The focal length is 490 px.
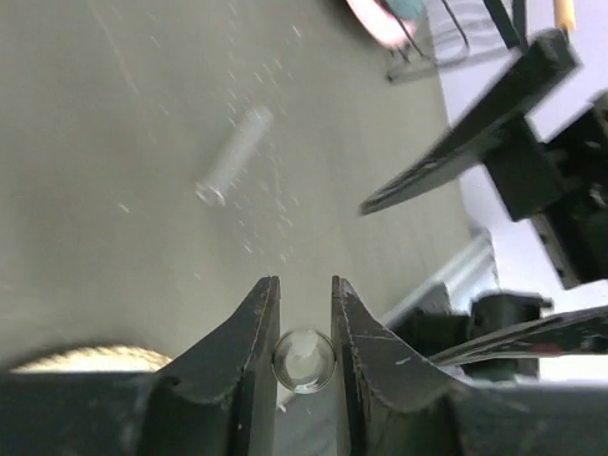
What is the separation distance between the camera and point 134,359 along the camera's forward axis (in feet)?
0.967

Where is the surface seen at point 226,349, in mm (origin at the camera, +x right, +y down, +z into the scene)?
(-14, 22, 89)

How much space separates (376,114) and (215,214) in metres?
0.277

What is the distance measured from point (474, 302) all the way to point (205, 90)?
0.347 m

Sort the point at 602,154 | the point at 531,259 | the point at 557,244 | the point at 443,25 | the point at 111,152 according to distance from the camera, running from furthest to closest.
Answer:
the point at 531,259
the point at 443,25
the point at 111,152
the point at 557,244
the point at 602,154

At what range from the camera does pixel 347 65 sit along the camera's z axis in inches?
20.89

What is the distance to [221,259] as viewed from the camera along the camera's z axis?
1.218 ft

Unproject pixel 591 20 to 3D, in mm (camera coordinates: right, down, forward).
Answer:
(381, -276, 640)

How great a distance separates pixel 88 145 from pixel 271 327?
0.238 metres

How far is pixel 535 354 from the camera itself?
0.719ft

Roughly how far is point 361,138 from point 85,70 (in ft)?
1.021

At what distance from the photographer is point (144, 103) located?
330 mm

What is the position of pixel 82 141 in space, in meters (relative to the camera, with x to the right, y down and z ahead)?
(-0.135, -0.053, 0.294)

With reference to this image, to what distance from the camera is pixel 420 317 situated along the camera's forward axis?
0.561 metres

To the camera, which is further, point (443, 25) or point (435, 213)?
point (443, 25)

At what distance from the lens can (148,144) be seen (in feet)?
1.082

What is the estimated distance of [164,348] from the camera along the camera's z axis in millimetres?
325

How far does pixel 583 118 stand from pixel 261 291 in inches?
6.88

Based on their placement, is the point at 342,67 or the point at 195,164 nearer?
the point at 195,164

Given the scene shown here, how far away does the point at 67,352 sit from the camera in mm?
276

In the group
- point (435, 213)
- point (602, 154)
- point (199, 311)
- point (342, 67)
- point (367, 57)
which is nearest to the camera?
point (602, 154)

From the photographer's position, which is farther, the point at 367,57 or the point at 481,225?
the point at 481,225

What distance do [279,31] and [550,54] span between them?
1.000ft
